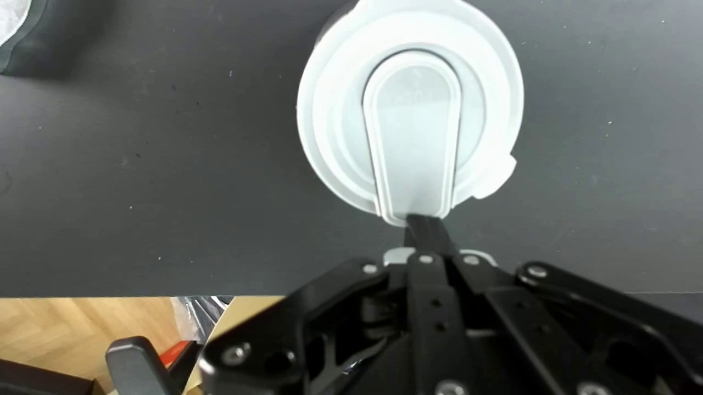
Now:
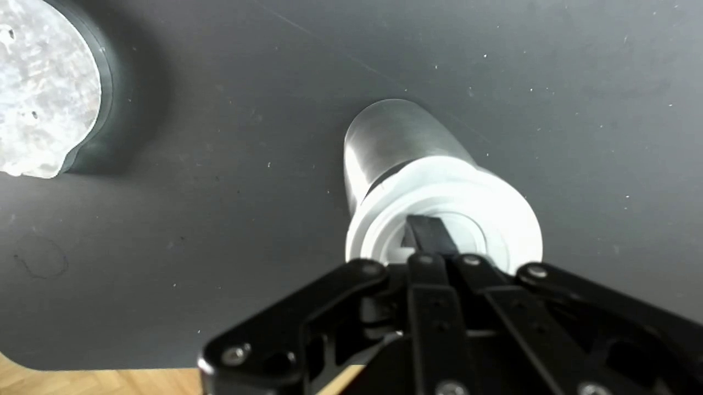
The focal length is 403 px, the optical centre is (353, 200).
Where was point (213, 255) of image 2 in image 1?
[172, 175]
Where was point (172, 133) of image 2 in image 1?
[120, 31]
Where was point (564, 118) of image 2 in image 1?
[551, 31]
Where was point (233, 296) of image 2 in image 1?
[195, 221]
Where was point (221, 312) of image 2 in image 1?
[183, 238]
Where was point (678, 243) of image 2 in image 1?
[656, 174]
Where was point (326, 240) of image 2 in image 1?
[294, 161]
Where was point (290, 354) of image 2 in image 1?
on the gripper
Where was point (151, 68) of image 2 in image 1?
out of view
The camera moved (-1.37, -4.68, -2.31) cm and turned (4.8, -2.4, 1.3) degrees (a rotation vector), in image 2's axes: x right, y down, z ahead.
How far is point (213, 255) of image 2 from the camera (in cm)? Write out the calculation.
Same point in image 1: (172, 175)
Lens distortion: small
With the camera's turn undone = (172, 175) rotated by (-4.8, 2.4, -1.3) degrees = (192, 213)
Disparity in y = 213 - 255 = -42 px
Pixels from centre = 213 - 200 = 13 px
Depth = (focal length · move down - pixels from centre · move ahead) / disparity = (403 · (-4.68) - 13 · (-2.31)) / (-42) = (-1886.04 - (-30.03)) / (-42) = -1856.01 / (-42) = 44.2 cm
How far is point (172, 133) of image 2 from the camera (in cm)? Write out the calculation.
Same point in image 1: (120, 31)
Lens distortion: small
With the camera's turn undone = (120, 31) rotated by (-4.8, 2.4, -1.3) degrees = (145, 78)
Disparity in y = 78 - 133 = -55 px
Pixels from centre = 78 - 200 = -122 px
Depth = (focal length · move down - pixels from centre · move ahead) / disparity = (403 · (-4.68) - (-122) · (-2.31)) / (-55) = (-1886.04 - 281.82) / (-55) = -2167.86 / (-55) = 39.4 cm
